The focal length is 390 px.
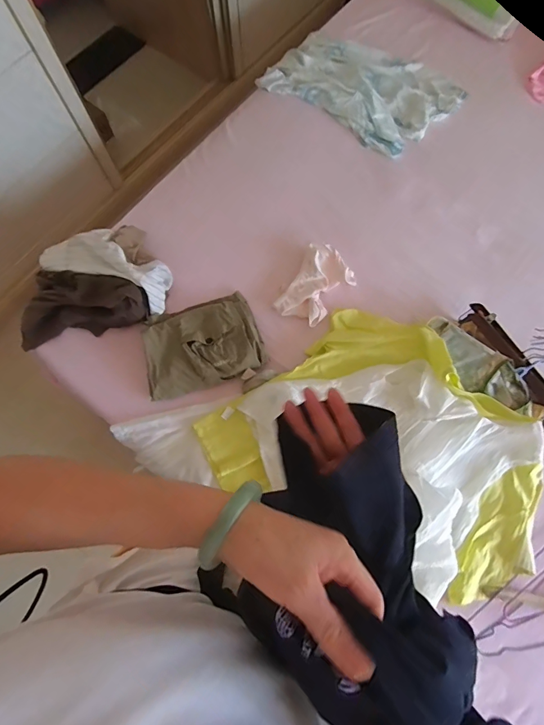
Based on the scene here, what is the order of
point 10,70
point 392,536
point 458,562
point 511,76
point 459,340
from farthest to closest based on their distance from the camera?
point 511,76 → point 10,70 → point 459,340 → point 458,562 → point 392,536

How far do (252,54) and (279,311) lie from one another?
1370mm

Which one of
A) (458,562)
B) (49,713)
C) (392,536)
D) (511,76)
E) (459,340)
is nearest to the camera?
(49,713)

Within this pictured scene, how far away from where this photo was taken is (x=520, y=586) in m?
0.789

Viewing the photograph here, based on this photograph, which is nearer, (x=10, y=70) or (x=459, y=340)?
(x=459, y=340)

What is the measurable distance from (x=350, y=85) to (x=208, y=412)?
3.420 feet

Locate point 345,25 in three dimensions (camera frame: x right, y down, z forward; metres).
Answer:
(0.248, -1.134, 1.278)

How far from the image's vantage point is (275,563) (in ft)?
0.822

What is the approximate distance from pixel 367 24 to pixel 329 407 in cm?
149.9

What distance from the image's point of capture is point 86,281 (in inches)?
36.09

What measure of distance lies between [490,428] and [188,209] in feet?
3.165

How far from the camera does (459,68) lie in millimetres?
1211

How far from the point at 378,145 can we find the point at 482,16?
589mm

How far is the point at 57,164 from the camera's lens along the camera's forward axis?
1236mm

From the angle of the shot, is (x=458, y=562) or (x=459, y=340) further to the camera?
(x=459, y=340)

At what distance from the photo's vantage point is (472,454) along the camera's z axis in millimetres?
839

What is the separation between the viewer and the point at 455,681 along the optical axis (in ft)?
0.869

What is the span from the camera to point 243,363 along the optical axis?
905 millimetres

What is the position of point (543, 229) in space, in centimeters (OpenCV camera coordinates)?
(76.7, -37.7, 107.8)

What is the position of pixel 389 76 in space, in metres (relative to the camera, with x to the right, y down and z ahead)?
(0.355, -0.863, 1.150)

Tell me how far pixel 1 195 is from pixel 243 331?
34.80 inches

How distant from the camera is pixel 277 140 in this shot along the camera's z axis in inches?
44.82

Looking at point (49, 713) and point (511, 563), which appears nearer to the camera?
point (49, 713)
